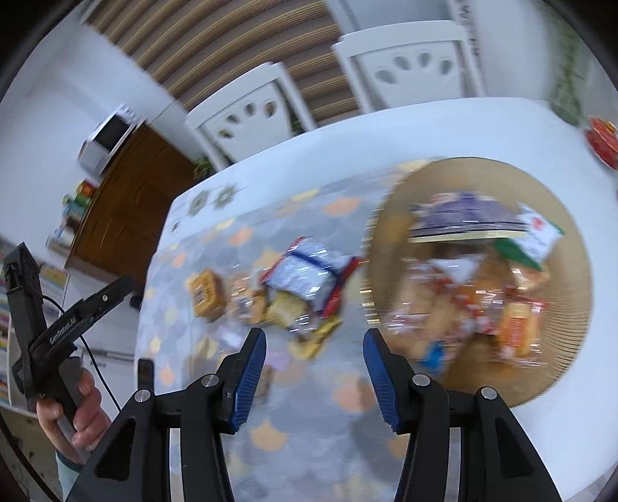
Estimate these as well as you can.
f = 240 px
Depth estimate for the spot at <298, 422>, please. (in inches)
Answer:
10.3 in.
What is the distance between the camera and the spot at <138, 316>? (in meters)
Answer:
Roughly 1.519 m from the viewpoint.
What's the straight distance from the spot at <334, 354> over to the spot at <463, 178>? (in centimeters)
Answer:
It's about 26.2 cm.
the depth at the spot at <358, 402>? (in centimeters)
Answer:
It's about 24.2 cm away.
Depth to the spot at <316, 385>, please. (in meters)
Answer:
Somewhere near 0.271 m.
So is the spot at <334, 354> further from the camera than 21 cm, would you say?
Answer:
Yes
